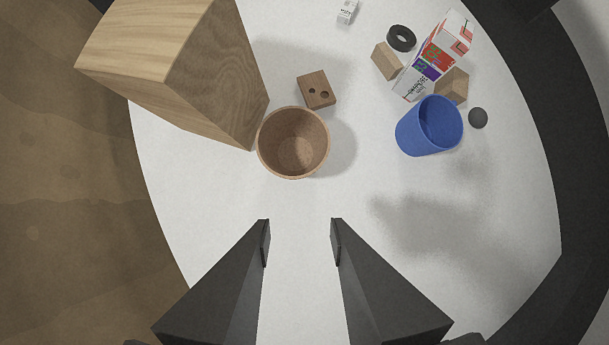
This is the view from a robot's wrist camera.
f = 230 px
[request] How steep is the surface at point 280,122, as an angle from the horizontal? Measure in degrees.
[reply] 83°
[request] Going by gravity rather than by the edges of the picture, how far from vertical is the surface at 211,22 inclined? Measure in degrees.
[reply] 0°
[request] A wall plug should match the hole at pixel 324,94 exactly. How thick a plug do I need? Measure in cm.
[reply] 1.4 centimeters
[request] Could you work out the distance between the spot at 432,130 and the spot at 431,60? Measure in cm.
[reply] 14.0 centimeters
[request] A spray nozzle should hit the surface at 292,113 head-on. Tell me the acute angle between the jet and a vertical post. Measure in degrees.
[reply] 87°
